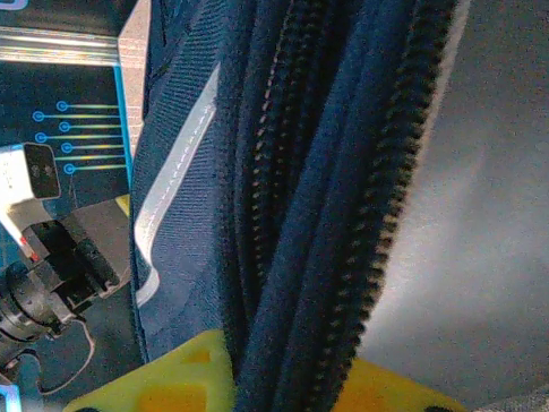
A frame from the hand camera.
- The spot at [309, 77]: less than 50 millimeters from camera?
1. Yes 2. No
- 2.
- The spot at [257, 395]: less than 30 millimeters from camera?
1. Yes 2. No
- 2.
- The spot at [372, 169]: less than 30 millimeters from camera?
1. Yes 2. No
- 2.
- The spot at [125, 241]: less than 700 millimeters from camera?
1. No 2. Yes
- 2.
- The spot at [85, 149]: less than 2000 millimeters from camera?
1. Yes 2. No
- 1.
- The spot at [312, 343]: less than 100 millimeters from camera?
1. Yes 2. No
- 1.
